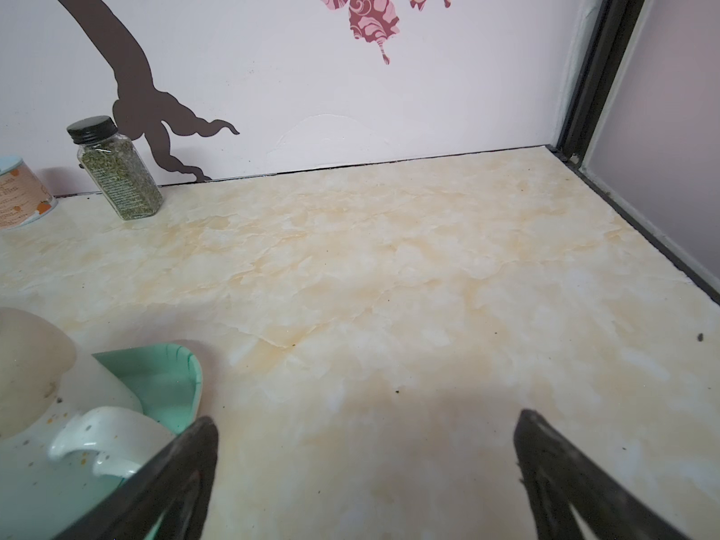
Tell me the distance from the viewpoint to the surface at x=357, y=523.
15.2cm
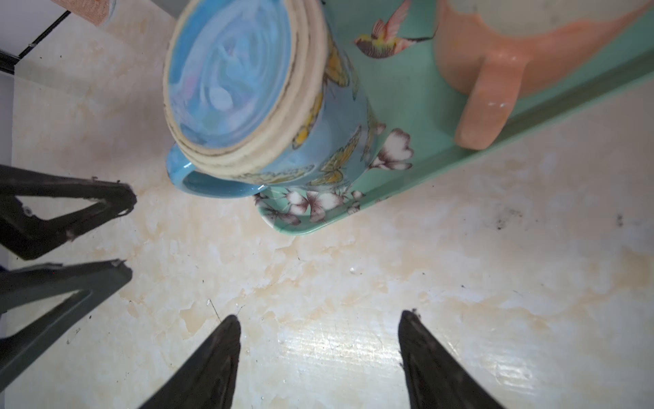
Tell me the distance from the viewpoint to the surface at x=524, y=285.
14.2cm
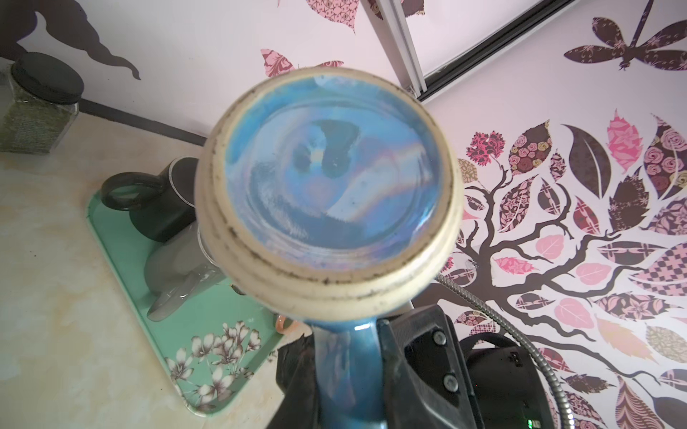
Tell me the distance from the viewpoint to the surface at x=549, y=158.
54.9cm
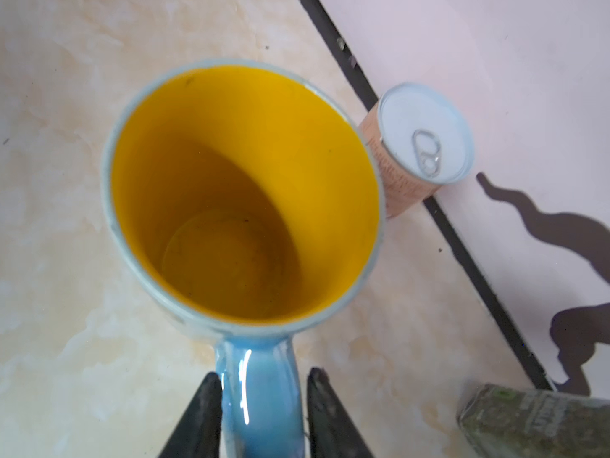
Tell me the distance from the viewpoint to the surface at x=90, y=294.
14.8cm
